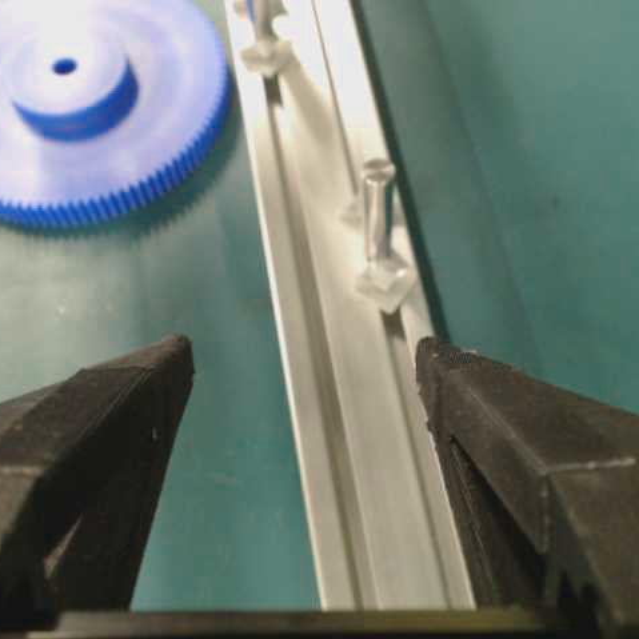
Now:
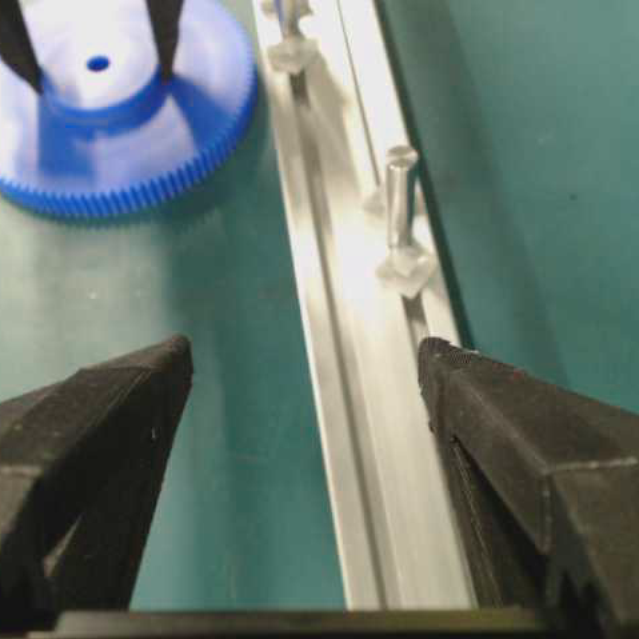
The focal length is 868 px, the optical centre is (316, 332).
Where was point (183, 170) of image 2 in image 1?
[154, 176]
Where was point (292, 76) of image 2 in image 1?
[266, 79]
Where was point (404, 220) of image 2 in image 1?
[382, 232]
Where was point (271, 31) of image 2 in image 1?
[243, 32]
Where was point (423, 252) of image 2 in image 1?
[402, 265]
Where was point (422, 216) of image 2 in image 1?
[400, 227]
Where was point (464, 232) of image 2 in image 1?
[444, 240]
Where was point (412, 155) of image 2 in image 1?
[390, 168]
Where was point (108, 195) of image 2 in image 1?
[76, 204]
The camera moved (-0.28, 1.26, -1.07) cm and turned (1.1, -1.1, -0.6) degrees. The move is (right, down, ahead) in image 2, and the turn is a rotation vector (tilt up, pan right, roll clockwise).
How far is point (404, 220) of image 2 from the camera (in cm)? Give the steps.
Match in image 1: (382, 232)
Lens distortion: small
Without the rotation = (382, 232) rotated by (-1.1, 1.1, 0.6) degrees = (400, 249)
Parallax in y = 249 - 220 = 29 px
Pixels from centre = 249 - 332 = -83 px
Depth = (focal length * move down - pixels from centre * move ahead) / parallax = (868 * 1.26 - (-83) * (-1.07)) / 29 = (1093.68 - 88.81) / 29 = 1004.87 / 29 = 34.7 cm
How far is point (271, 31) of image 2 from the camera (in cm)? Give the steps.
Match in image 1: (243, 32)
Lens distortion: small
Without the rotation = (243, 32) rotated by (-1.1, 1.1, 0.6) degrees = (263, 50)
Parallax in y = 50 - 31 = 19 px
Pixels from centre = 50 - 332 = -282 px
Depth = (focal length * move down - pixels from centre * move ahead) / parallax = (868 * 1.26 - (-282) * (-1.07)) / 19 = (1093.68 - 301.74) / 19 = 791.94 / 19 = 41.7 cm
